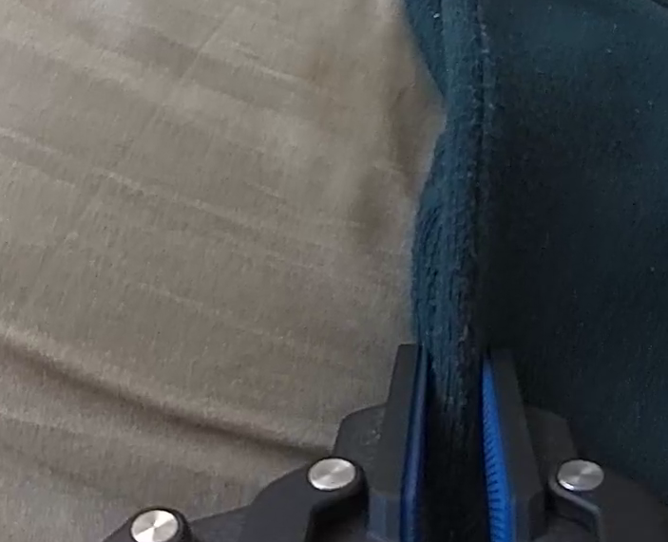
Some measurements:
Out of point (205, 352) and point (627, 260), which one is the farther away? Tell me briefly.
Farther: point (627, 260)
Does point (459, 296) sit beyond the 280 millimetres mark from the camera?
no
Camera-to-point (334, 295) range? A rough figure will do. Tell me briefly.
Looks like 119 millimetres.
I'm wondering how far point (405, 530) is from point (205, 352). A rough figure will do. Tell me briefly.
Approximately 49 millimetres.
Compute the depth of point (405, 530) in camera coordinates. A rough figure will do. Tell me briefly.
It's 74 millimetres away.
Compute the depth of point (326, 358) in camera coordinates. A rough figure will do. Tell me briefly.
It's 113 millimetres away.
the depth at point (277, 275)? A rough figure will do. Tell me briefly.
117 millimetres from the camera.
